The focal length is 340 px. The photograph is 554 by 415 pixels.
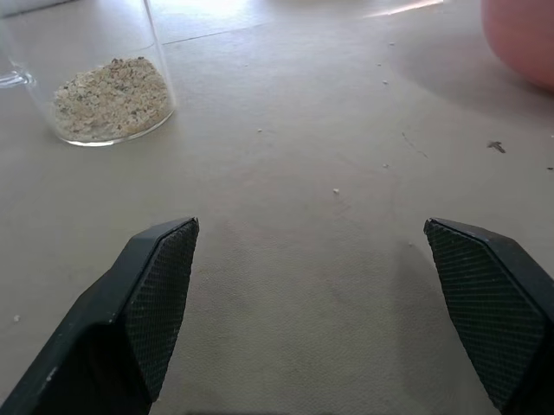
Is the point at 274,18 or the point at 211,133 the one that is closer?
the point at 211,133

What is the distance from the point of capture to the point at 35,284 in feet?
0.370

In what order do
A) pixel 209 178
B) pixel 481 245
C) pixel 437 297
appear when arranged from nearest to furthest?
pixel 481 245 < pixel 437 297 < pixel 209 178

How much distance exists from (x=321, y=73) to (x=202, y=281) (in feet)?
0.496

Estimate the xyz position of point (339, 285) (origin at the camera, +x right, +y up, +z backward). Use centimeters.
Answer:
(1.8, -2.3, -10.7)

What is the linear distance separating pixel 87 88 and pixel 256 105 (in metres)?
0.082

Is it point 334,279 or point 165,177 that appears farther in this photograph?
point 165,177

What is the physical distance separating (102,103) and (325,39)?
158 mm

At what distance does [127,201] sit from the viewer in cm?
14.1

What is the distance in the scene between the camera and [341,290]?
0.348 ft

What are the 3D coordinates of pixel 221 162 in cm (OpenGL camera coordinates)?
(-2.7, 2.1, -15.5)

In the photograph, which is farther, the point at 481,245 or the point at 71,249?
the point at 71,249

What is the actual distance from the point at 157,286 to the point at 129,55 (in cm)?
14.0

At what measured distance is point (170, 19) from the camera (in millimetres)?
287

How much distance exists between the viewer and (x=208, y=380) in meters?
0.089

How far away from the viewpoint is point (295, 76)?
0.208m

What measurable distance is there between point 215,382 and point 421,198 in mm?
95

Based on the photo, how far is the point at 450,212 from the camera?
4.91 inches

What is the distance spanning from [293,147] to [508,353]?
11.5 centimetres

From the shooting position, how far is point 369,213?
127 mm

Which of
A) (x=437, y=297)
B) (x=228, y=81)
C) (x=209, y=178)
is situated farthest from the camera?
(x=228, y=81)

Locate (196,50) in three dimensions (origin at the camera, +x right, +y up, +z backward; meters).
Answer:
(-0.060, 0.113, -0.242)

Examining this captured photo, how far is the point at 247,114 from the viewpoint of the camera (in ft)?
0.597
